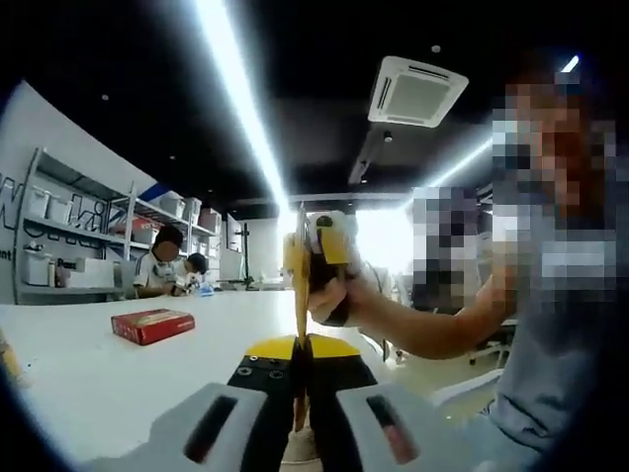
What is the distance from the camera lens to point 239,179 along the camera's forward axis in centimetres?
369.8

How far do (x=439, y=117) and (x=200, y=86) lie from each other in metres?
2.62

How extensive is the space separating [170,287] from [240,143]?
218.6 centimetres

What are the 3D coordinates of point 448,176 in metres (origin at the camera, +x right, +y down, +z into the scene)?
(2.837, -1.253, 3.605)

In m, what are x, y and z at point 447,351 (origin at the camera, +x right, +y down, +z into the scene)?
(0.205, 0.175, 0.233)

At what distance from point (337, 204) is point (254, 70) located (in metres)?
3.99

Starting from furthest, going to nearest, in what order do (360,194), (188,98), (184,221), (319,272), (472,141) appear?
(360,194) → (184,221) → (472,141) → (188,98) → (319,272)

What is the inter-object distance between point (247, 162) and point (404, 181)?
319.7 cm

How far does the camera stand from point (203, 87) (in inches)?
59.05

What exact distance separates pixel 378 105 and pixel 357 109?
41.7 centimetres

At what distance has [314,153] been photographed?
3135 millimetres

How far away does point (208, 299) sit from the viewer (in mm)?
1215

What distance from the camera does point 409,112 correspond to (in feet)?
5.91

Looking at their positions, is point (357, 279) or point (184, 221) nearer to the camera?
point (357, 279)

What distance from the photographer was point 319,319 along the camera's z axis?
251mm

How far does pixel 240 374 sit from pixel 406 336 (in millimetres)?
253

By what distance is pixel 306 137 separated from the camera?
2674 millimetres

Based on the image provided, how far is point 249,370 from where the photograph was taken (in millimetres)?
71

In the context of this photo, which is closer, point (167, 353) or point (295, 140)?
point (167, 353)

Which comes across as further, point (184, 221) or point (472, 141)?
point (184, 221)

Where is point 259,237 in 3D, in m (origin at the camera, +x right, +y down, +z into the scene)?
(-1.400, 0.049, 5.191)

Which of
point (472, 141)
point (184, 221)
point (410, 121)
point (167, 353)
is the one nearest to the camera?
point (167, 353)

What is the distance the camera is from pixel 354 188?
4503mm
